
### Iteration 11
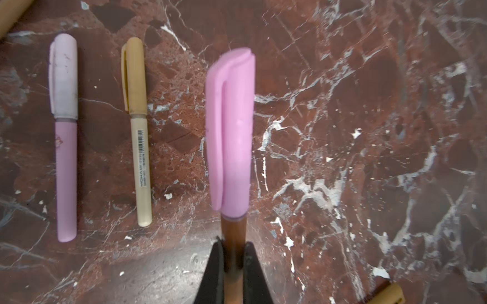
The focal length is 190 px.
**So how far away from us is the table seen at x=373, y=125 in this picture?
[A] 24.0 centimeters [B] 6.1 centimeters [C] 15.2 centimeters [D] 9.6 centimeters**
[A] 24.0 centimeters

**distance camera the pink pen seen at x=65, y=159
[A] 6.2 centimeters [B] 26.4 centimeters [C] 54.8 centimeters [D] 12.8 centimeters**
[D] 12.8 centimeters

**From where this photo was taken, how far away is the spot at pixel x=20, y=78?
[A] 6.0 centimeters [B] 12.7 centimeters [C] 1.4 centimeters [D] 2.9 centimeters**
[B] 12.7 centimeters


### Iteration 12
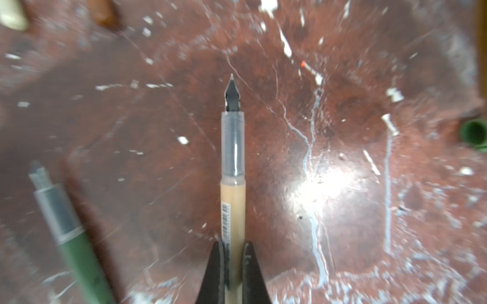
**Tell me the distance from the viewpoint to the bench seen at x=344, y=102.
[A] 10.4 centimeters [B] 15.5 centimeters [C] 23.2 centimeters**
[A] 10.4 centimeters

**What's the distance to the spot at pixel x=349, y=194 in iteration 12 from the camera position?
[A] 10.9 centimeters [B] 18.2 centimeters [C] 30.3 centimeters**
[A] 10.9 centimeters


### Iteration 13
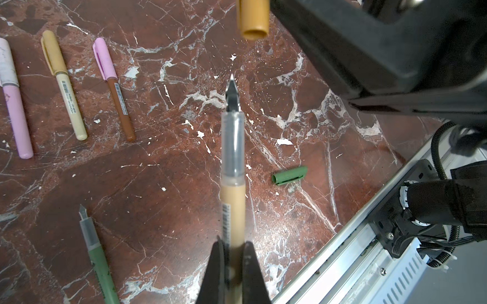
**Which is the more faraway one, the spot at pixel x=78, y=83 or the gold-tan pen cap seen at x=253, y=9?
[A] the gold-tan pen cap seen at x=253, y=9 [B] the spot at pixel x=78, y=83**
[B] the spot at pixel x=78, y=83

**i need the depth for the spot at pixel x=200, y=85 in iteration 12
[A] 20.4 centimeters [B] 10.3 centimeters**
[B] 10.3 centimeters

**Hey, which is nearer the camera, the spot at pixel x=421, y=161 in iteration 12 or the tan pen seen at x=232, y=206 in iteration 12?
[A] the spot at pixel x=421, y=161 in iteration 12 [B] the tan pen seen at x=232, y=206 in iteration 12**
[B] the tan pen seen at x=232, y=206 in iteration 12


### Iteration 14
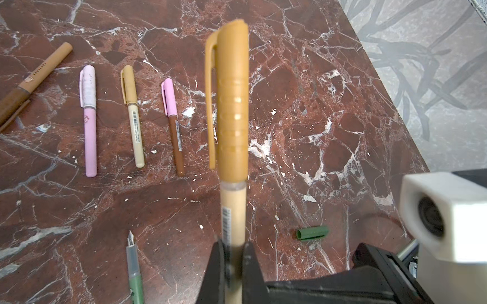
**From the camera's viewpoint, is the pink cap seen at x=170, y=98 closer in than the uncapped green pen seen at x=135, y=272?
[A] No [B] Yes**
[A] No

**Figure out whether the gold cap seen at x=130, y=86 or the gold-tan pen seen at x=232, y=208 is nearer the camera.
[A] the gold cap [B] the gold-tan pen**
[B] the gold-tan pen

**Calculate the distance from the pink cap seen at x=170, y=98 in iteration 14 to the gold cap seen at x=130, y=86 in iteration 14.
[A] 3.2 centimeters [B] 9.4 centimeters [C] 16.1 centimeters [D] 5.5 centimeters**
[D] 5.5 centimeters

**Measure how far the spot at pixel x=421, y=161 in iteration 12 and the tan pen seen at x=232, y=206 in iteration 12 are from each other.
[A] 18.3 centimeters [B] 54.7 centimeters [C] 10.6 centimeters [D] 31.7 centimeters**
[C] 10.6 centimeters

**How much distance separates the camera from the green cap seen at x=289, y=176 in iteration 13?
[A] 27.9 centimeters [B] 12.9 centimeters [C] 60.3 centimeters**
[A] 27.9 centimeters

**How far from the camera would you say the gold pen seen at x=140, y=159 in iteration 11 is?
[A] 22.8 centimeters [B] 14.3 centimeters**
[B] 14.3 centimeters

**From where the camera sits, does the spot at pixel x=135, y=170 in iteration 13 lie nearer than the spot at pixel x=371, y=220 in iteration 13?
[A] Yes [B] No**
[A] Yes

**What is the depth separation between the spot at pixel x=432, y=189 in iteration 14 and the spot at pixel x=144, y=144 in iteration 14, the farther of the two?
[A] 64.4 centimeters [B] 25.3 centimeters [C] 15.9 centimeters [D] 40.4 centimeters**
[C] 15.9 centimeters

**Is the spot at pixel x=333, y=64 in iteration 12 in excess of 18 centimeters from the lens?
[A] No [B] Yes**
[A] No

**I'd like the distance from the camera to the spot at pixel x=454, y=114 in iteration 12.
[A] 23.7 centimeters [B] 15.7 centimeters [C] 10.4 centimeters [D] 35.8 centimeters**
[C] 10.4 centimeters

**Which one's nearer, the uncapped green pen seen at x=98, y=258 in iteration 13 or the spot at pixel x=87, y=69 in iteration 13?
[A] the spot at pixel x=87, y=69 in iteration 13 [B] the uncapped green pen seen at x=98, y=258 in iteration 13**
[B] the uncapped green pen seen at x=98, y=258 in iteration 13

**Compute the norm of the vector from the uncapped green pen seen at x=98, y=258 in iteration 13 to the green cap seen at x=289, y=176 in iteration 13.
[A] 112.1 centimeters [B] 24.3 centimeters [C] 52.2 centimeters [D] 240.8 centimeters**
[B] 24.3 centimeters

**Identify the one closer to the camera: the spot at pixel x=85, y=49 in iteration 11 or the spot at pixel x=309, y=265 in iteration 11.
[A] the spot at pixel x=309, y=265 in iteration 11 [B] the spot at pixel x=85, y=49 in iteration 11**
[B] the spot at pixel x=85, y=49 in iteration 11

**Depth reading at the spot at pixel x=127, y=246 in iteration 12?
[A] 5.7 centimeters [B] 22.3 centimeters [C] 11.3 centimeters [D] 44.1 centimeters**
[C] 11.3 centimeters

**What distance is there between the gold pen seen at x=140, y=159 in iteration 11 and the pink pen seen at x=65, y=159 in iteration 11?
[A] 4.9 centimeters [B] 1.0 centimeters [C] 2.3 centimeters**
[A] 4.9 centimeters

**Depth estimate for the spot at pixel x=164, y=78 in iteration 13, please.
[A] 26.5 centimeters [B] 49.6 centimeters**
[A] 26.5 centimeters

